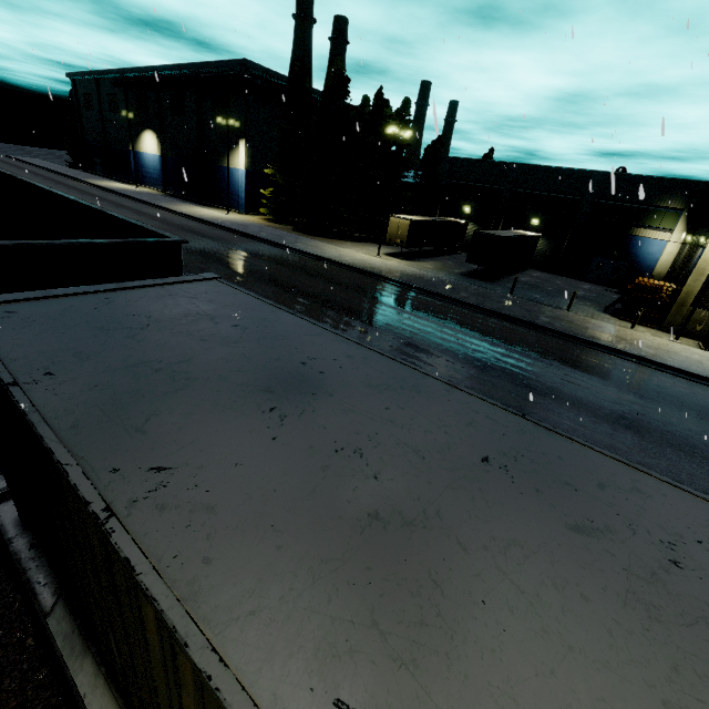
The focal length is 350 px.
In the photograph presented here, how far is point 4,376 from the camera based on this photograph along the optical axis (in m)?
2.22

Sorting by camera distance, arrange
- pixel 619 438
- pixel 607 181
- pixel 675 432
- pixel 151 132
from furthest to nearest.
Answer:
pixel 151 132
pixel 607 181
pixel 675 432
pixel 619 438

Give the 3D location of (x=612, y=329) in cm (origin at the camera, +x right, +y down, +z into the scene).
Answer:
(1516, -147, 2086)

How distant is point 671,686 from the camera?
1234mm

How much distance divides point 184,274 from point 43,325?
56.4 feet

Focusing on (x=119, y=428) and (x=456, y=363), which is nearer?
(x=119, y=428)

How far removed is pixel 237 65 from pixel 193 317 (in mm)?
48683

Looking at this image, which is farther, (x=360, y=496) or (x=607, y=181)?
(x=607, y=181)

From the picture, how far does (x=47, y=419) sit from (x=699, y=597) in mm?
3305

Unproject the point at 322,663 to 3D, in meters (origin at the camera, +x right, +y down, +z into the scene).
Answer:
(-0.10, 1.00, 1.15)

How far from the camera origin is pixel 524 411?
1138 cm

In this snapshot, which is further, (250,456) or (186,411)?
(186,411)

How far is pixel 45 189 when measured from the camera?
8250mm

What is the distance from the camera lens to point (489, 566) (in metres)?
1.54

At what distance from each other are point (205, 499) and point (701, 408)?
1839 cm

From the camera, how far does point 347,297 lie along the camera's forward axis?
1984cm

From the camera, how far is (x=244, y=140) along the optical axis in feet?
138

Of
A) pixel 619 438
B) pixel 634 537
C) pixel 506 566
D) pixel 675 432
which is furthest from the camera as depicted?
pixel 675 432

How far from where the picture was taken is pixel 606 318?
23922mm

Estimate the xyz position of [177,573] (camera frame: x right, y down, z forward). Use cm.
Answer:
(-66, 82, 133)

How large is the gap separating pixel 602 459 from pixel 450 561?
1.50 meters

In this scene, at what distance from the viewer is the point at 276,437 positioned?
2.09 m

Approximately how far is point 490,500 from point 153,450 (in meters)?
1.80
